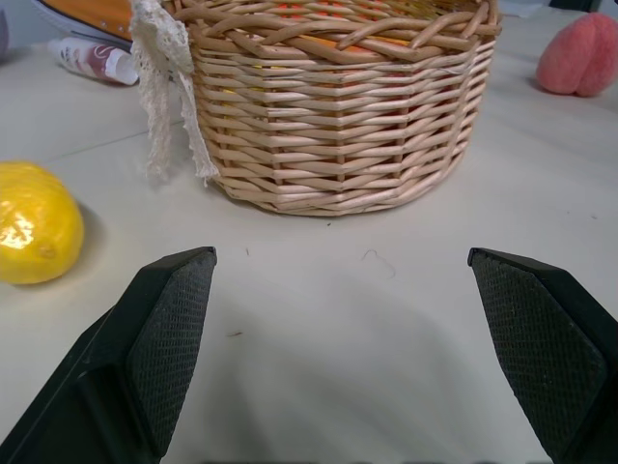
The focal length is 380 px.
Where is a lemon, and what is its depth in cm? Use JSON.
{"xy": [42, 222], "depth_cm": 17.0}
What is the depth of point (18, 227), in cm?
16.4
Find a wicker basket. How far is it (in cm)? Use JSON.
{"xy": [338, 106], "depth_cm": 17.2}
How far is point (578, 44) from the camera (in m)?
0.330
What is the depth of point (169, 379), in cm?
7.2
